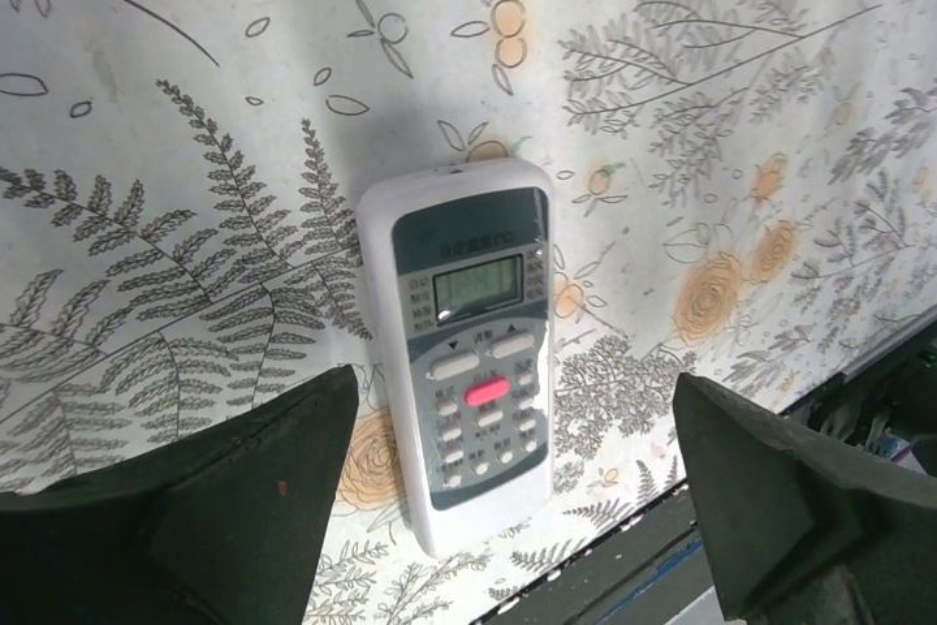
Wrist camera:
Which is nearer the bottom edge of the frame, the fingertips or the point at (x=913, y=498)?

the point at (x=913, y=498)

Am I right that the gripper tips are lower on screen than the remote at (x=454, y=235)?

yes

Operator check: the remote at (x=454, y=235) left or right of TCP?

left

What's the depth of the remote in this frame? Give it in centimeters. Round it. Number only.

14

